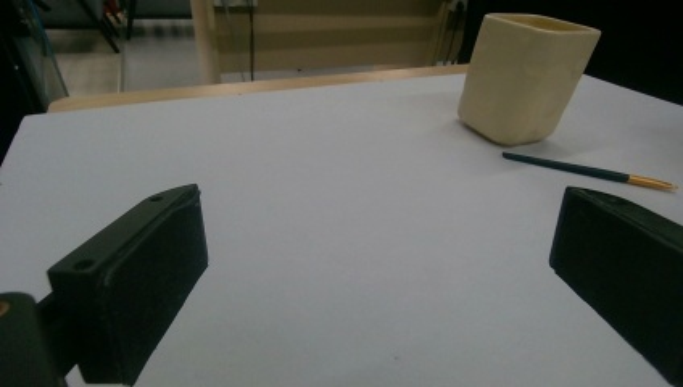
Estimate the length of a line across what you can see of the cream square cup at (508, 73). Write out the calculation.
True size ≈ 10.1 cm
Edges: (471, 61), (571, 94)
Size in pixels = √((571 - 471)² + (94 - 61)²) = 105 px
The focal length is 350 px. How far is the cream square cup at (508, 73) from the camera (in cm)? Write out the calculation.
Distance from the camera = focal length · true size / size in pixels = 350 · 10.1 / 105 = 33.7 cm
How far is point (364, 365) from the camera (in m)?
0.166
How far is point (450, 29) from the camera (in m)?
1.840
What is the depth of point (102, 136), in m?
0.313
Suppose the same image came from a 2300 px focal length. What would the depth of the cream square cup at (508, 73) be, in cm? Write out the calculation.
Distance from the camera = focal length · true size / size in pixels = 2300 · 10.1 / 105 = 221.2 cm
